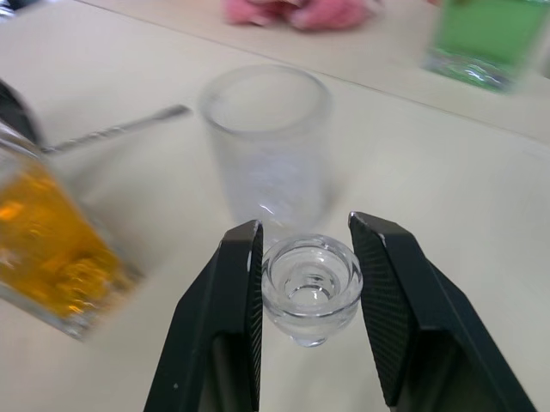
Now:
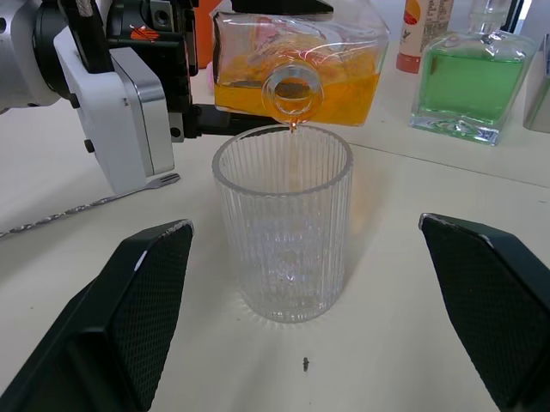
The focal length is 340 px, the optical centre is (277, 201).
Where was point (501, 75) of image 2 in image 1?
[522, 15]
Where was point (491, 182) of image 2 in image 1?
[488, 131]
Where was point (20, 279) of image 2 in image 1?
hidden
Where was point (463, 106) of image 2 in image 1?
[477, 49]
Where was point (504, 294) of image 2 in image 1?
on the gripper
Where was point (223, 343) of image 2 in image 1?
hidden
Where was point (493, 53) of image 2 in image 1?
out of view
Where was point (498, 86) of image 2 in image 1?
[516, 28]
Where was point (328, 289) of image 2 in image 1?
[307, 222]
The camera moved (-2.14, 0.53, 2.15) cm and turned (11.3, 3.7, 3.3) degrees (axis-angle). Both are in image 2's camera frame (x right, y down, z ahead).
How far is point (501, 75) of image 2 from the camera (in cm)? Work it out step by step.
Same point in image 1: (522, 15)
Lens distortion: small
With the camera's turn undone = (522, 15) rotated by (-11.3, -3.7, -3.3) degrees = (464, 89)
Parallax in x = 464 - 501 = -37 px
Pixels from centre = 464 - 277 = 187 px
Depth = (focal length × move right - pixels from centre × move ahead) / parallax = (340 × (-2.14) - 187 × 2.15) / (-37) = (-727.6 - 402.05) / (-37) = -1129.65 / (-37) = 30.5 cm
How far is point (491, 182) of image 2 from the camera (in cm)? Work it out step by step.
Same point in image 1: (488, 131)
Lens distortion: small
With the camera's turn undone = (488, 131) rotated by (-11.3, -3.7, -3.3) degrees = (452, 190)
Parallax in x = 452 - 491 = -39 px
Pixels from centre = 452 - 277 = 175 px
Depth = (focal length × move right - pixels from centre × move ahead) / parallax = (340 × (-2.14) - 175 × 2.15) / (-39) = (-727.6 - 376.25) / (-39) = -1103.85 / (-39) = 28.3 cm
